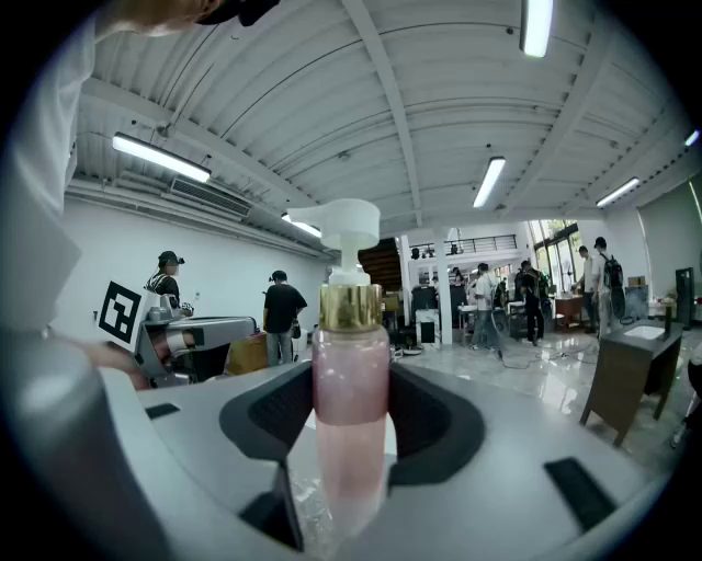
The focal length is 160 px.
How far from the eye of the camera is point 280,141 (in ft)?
4.671

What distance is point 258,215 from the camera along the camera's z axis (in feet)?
9.606

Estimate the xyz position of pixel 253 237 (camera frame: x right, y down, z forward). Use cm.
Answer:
(-199.3, -86.7, 296.9)

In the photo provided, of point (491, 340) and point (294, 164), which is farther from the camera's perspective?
point (491, 340)

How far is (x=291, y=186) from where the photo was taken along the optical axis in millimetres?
2190

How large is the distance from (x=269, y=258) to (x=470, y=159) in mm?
4247

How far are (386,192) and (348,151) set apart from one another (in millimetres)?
1094

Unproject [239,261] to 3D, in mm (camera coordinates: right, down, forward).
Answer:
(-2326, -390, 2985)

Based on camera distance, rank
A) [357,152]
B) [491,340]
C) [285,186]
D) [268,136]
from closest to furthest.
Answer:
[268,136] < [357,152] < [285,186] < [491,340]

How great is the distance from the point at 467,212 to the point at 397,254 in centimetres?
225.5

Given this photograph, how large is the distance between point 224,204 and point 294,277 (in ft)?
8.532

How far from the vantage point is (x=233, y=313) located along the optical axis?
109.07 inches

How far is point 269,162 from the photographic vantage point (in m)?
1.698

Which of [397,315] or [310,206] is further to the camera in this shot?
[397,315]

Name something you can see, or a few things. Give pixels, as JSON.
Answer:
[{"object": "pink pump bottle", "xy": [349, 418]}]

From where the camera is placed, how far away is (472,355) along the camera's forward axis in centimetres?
245.1

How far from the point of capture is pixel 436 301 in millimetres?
3748

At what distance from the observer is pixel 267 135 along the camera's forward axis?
1299 mm
